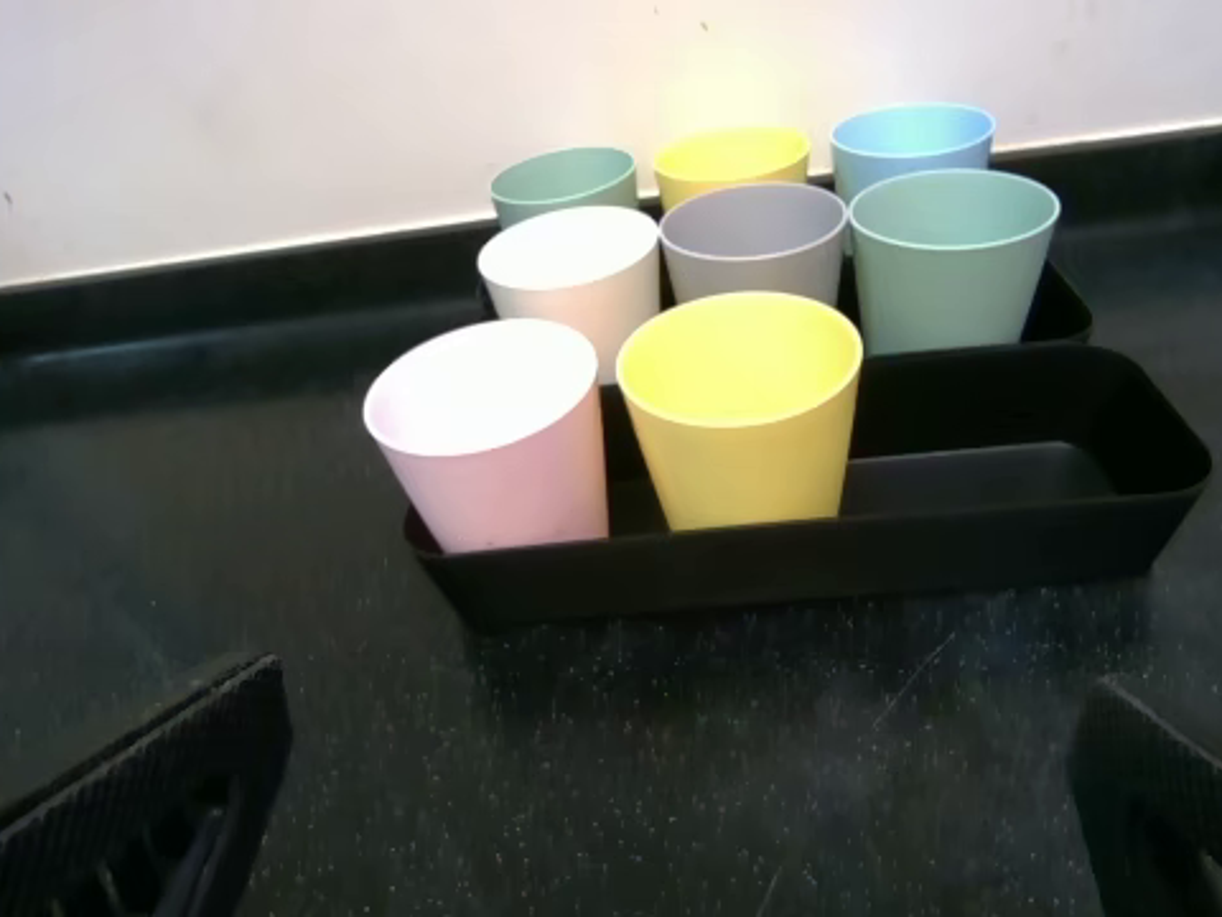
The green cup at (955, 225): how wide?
2.8 inches
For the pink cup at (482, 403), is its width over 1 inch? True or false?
true
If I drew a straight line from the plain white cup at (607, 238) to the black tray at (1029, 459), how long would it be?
8.1 inches
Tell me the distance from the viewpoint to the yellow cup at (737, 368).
12.6 inches
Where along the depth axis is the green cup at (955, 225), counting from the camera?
14.6 inches
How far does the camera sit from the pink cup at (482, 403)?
12.3 inches
